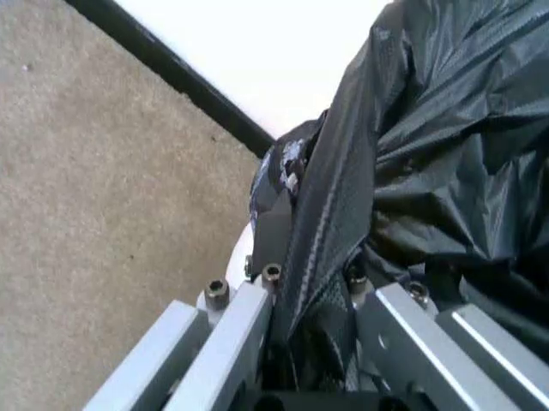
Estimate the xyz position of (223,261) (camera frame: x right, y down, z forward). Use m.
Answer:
(-0.083, 0.066, 0.460)

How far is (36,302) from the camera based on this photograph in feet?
1.072

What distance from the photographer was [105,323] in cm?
35.4

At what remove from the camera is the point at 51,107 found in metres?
0.400

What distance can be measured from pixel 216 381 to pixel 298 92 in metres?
0.429

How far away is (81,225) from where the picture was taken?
14.73 inches

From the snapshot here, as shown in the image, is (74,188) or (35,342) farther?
(74,188)

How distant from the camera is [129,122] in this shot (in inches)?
17.77

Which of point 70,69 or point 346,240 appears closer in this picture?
point 346,240

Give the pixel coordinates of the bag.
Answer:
(446,171)

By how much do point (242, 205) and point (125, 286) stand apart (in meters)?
0.215

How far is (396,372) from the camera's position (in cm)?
7.8

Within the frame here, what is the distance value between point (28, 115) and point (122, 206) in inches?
6.07

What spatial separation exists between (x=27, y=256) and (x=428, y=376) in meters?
0.432

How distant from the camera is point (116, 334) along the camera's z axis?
0.356 meters

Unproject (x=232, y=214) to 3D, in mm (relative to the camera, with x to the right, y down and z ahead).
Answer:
(-74, 8, 496)

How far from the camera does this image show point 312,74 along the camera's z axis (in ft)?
1.388

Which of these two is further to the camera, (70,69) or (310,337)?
(70,69)
